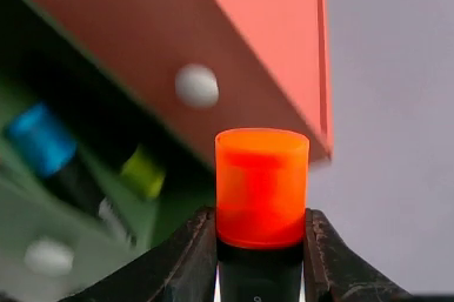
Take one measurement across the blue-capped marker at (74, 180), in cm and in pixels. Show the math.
True size ≈ 2.4 cm
Edge pixels: (56, 195), (88, 169)
Size in the image = √((88 - 56)² + (195 - 169)²) = 41 px
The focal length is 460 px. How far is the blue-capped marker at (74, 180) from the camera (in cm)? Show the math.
Distance = focal length · true size / size in the image = 460 · 2.4 / 41 = 26.9 cm
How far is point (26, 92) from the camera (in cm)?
26.7
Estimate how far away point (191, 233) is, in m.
0.118
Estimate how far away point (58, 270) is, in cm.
22.4
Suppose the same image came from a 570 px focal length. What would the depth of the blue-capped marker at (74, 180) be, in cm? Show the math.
Distance = focal length · true size / size in the image = 570 · 2.4 / 41 = 33.4 cm
